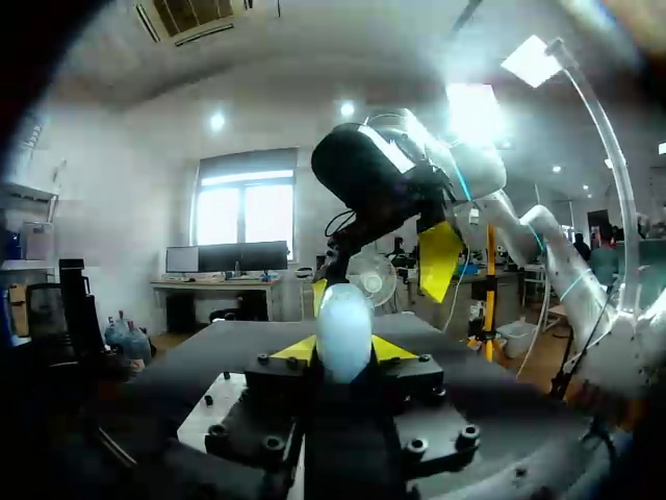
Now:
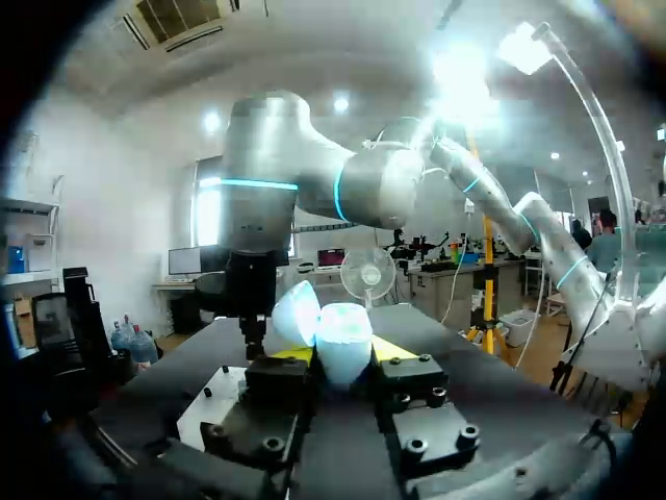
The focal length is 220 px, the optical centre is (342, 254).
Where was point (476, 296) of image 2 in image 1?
[474, 306]
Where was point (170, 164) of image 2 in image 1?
[172, 160]
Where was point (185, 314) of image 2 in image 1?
[180, 313]
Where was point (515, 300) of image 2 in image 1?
[513, 312]
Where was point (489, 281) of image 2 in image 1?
[490, 292]
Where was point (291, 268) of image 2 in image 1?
[290, 272]
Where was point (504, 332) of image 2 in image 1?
[501, 343]
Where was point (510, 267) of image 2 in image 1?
[509, 278]
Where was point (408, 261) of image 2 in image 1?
[408, 270]
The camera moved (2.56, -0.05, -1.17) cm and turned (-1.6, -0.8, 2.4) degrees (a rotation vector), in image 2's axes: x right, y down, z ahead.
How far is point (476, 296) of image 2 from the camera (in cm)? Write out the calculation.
In image 1: (474, 306)
Lens distortion: too large to triangulate
Estimated depth ≈ 154.8 cm
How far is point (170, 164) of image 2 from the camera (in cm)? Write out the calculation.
In image 1: (172, 160)
Lens distortion: too large to triangulate
Estimated depth ≈ 229.4 cm
